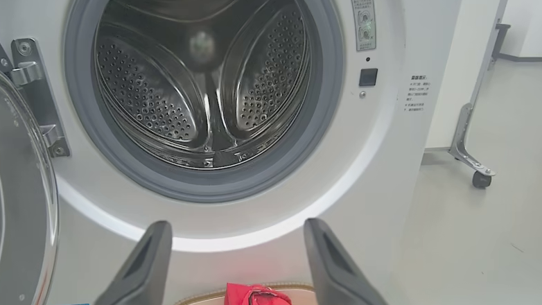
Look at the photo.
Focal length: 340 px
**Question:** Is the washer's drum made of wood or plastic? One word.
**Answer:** Metal

**Question:** Need depth of pixel [391, 231] from the camera. Use millimeters.
**Answer:** about 535 millimetres

**Question:** quick q: pixel [91, 92] farther from cam than pixel [528, 159]? True or false?
**Answer:** false

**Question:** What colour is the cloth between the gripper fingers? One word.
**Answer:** Red

**Question:** What is the depth value of the white washing machine at pixel [399, 154]? Use millimeters.
**Answer:** about 475 millimetres

**Question:** Say the depth of pixel [61, 287]. Use millimeters.
**Answer:** about 460 millimetres

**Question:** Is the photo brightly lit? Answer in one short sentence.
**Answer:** Yes, the scene is brightly and evenly lit.

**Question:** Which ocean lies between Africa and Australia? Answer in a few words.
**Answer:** The Indian Ocean

